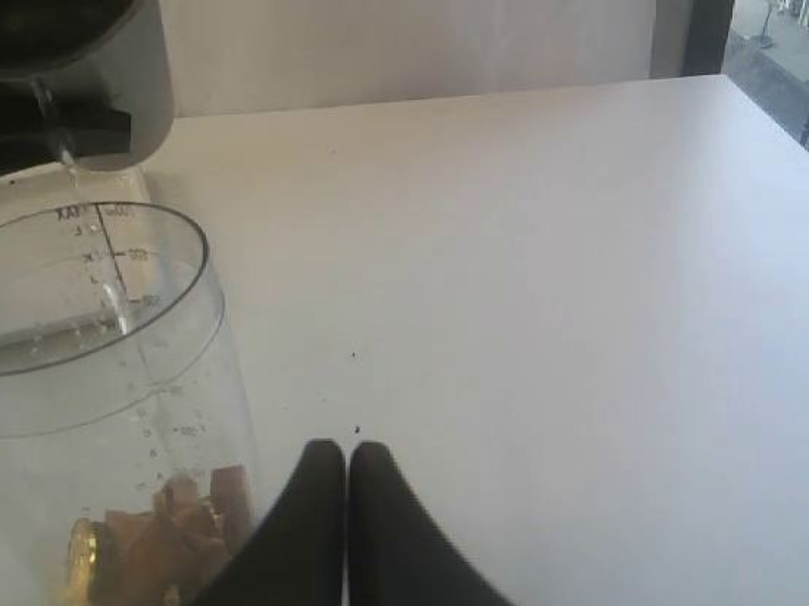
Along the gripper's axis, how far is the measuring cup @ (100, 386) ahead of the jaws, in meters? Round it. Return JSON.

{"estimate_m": 0.08}

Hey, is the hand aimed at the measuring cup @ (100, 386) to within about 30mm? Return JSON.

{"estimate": false}

